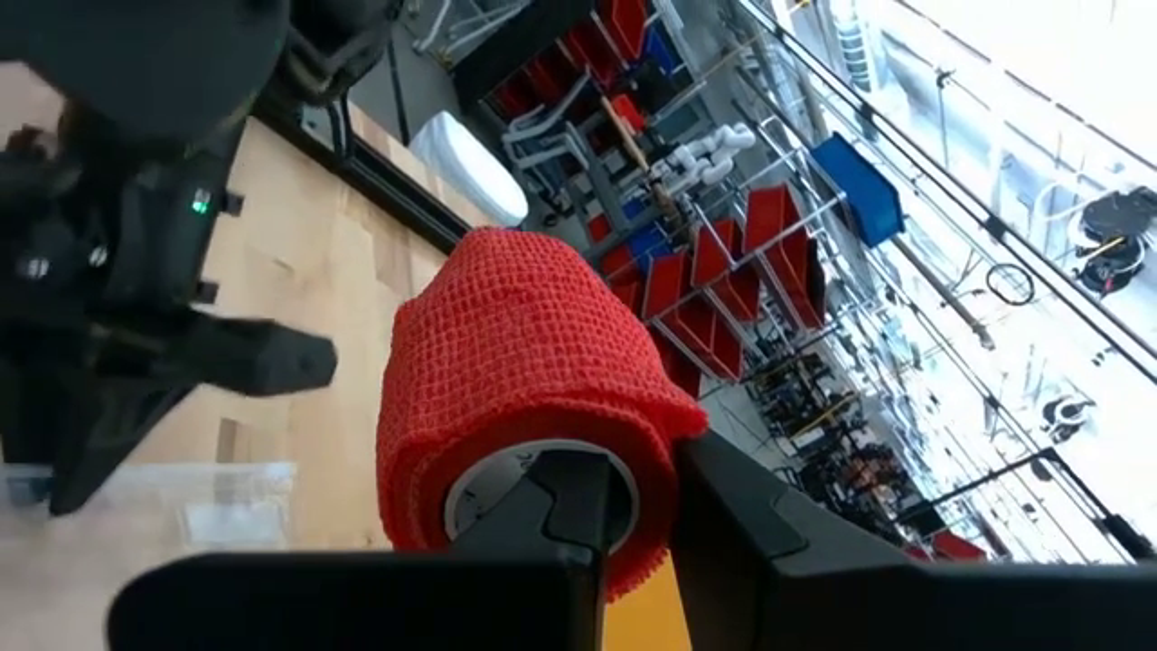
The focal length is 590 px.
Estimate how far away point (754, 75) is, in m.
4.86
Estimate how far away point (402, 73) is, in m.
3.68
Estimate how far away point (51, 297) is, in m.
0.22
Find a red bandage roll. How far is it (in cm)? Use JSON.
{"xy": [525, 364], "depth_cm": 8.6}
